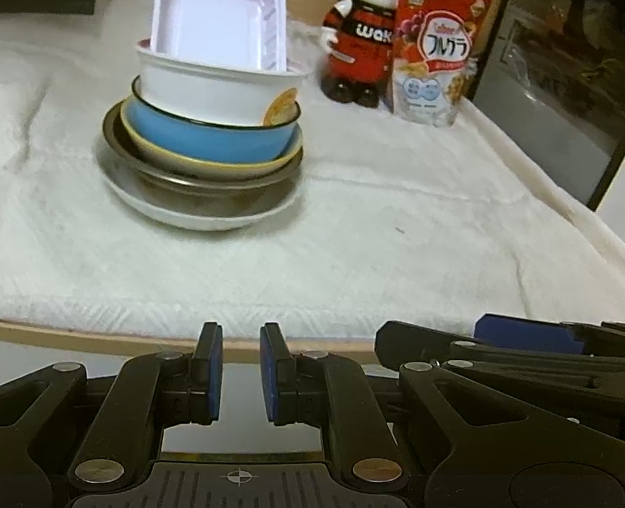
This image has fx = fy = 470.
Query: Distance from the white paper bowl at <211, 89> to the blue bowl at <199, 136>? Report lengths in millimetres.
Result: About 36 mm.
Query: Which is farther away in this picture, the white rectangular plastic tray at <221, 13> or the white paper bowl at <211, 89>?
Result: The white rectangular plastic tray.
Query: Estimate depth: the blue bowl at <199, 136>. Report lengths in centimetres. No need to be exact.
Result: About 33 cm.
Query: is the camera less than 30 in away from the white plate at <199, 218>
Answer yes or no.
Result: Yes.
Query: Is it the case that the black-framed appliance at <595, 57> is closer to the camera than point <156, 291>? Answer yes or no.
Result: No.
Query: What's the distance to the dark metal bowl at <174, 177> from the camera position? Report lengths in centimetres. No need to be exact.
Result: About 33 cm.
